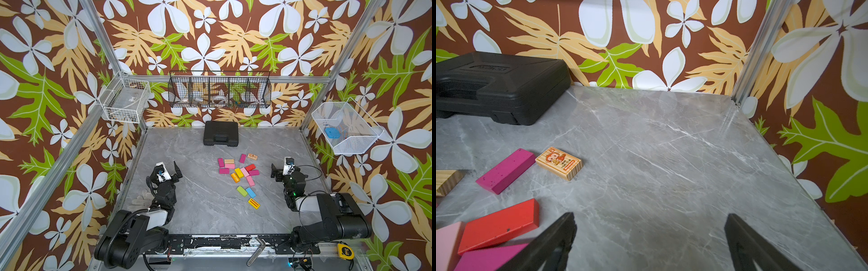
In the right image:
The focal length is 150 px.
How far should the end effector advance along its axis to be level with the red block seen at (499, 225) in metres?
0.039
How far past the fingertips, in the pointing direction, is the magenta block seen at (506, 171) in metres?
0.099
Fingertips to the wooden picture block seen at (559, 163), what's the distance in metres?
0.184
Is the magenta block seen at (506, 171) right of the gripper or left of it?
left
How far left/right must the TCP travel to sit in line with the red block seen at (499, 225) in metres? Use signs: + is right.
-0.161
